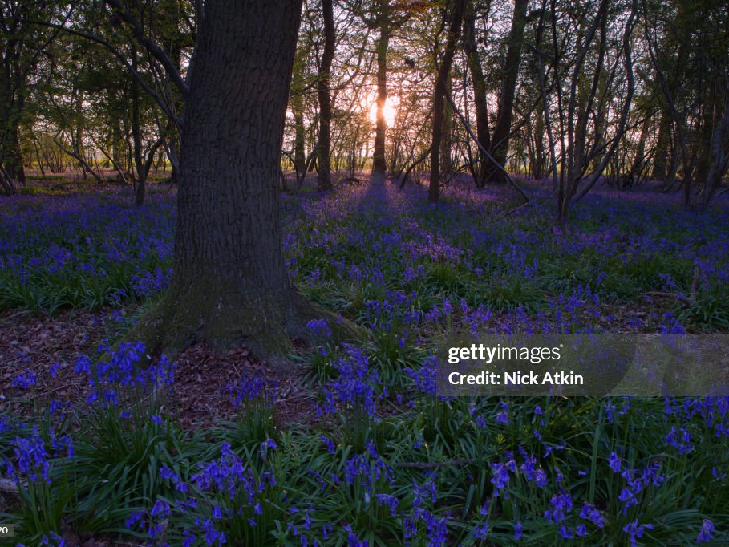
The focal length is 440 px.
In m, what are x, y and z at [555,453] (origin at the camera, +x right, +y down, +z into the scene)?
(1.19, 1.13, 2.76)

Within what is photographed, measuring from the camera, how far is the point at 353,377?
2.75m

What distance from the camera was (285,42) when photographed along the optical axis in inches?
143

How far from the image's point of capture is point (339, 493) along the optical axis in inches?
95.0

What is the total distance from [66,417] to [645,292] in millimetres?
6384

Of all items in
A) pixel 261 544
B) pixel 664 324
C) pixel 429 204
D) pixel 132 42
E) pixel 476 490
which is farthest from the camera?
pixel 429 204

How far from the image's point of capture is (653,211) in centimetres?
1187

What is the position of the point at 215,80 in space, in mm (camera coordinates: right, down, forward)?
(-1225, -1582, 3561)

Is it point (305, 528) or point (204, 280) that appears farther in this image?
point (204, 280)

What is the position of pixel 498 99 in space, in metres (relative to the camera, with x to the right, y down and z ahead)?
(5.46, -7.09, 17.95)

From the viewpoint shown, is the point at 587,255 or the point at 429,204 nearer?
the point at 587,255

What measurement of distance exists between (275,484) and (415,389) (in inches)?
67.4

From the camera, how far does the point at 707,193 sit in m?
12.0

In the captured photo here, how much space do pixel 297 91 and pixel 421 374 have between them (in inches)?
403

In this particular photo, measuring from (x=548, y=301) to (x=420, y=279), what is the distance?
1.64 m

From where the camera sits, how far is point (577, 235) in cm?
818

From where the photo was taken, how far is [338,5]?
1579 centimetres

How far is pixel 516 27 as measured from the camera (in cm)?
1198

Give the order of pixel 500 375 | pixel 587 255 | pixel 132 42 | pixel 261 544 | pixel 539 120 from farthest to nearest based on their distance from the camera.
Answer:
pixel 539 120
pixel 132 42
pixel 587 255
pixel 500 375
pixel 261 544

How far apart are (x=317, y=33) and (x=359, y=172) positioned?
19.2m

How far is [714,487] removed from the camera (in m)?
2.37

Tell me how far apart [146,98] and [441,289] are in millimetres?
11020
